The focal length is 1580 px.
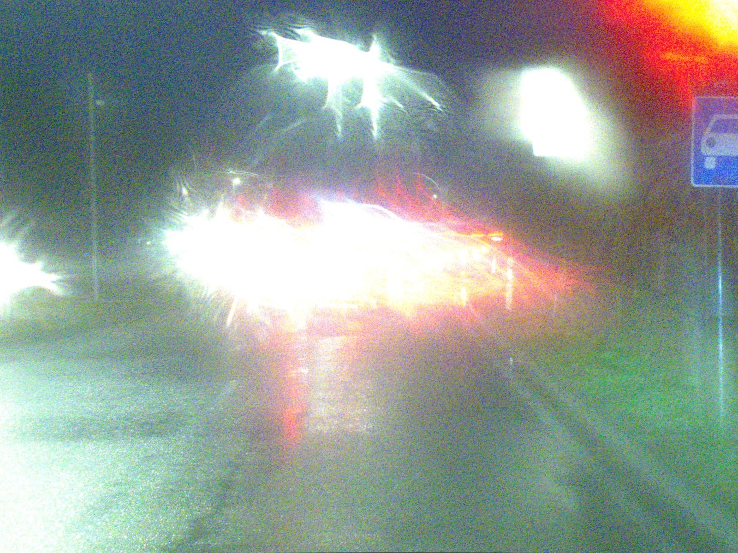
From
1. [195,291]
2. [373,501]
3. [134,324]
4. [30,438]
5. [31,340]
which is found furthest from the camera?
[195,291]

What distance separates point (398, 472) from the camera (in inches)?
415

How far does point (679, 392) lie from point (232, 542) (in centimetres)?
646

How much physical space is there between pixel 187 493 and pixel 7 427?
12.0 feet

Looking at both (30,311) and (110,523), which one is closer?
(110,523)

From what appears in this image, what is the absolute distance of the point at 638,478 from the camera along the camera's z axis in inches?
414

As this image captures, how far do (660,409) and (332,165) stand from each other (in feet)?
194

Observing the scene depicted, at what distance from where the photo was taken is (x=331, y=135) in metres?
71.3

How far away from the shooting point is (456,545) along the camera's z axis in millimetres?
8080

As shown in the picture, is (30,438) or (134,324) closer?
(30,438)

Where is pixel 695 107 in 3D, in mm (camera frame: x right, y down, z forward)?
(2152, -1108, 10372)

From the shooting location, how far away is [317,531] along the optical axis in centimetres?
850

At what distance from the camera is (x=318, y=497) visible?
9404mm

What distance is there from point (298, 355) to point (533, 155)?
8.16 m

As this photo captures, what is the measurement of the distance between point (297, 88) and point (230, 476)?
61595 mm

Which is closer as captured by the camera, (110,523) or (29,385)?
(110,523)

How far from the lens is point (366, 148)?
234ft

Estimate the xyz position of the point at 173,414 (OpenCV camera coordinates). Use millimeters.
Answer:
(-1682, 1177, 13650)

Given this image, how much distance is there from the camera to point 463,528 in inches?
336

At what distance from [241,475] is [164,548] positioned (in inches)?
84.7

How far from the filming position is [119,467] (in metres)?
10.5

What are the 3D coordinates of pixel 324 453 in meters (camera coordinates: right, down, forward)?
(-0.33, 1.28, 11.54)

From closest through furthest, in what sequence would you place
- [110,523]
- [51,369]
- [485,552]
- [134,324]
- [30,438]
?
[485,552], [110,523], [30,438], [51,369], [134,324]
